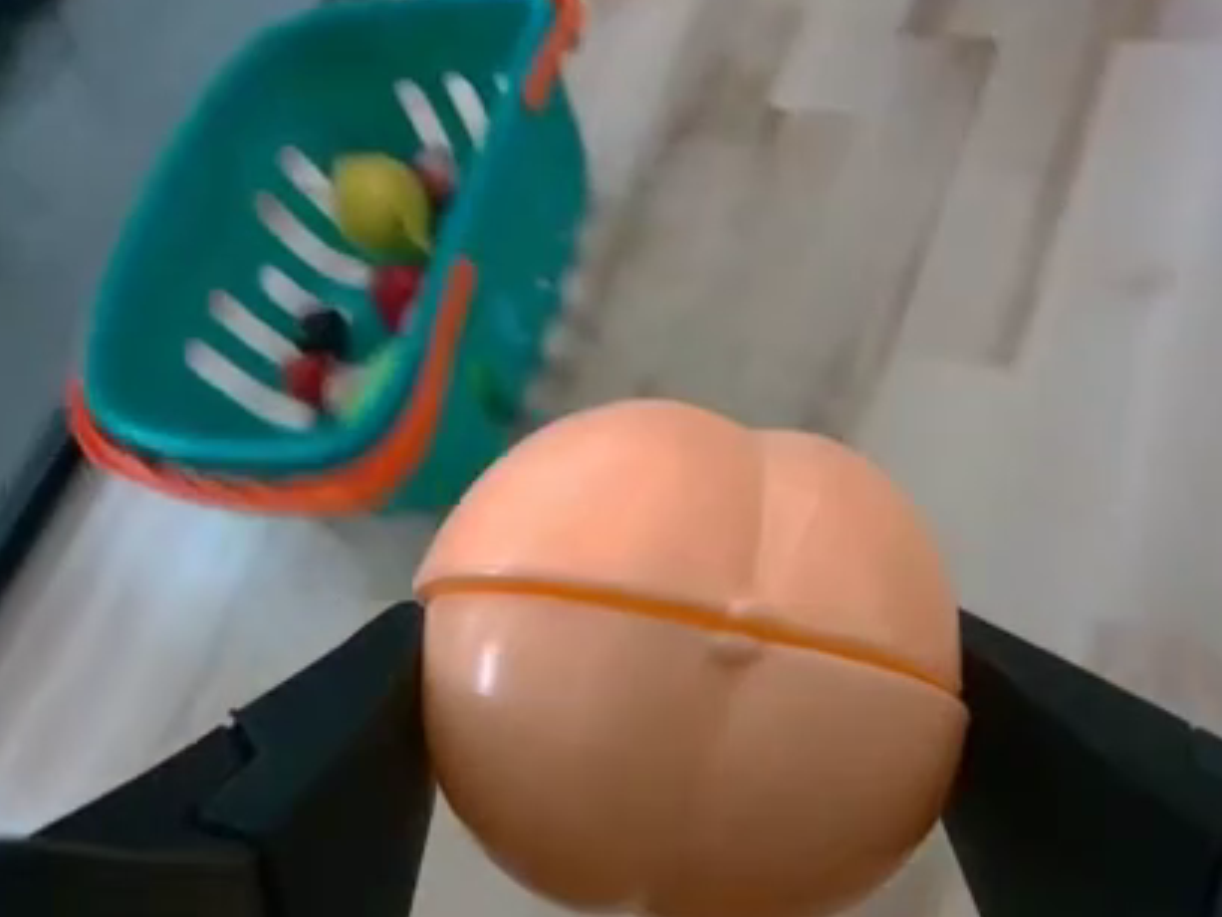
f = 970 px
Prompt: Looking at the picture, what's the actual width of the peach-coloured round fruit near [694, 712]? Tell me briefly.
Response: Around 51 mm, I'd say.

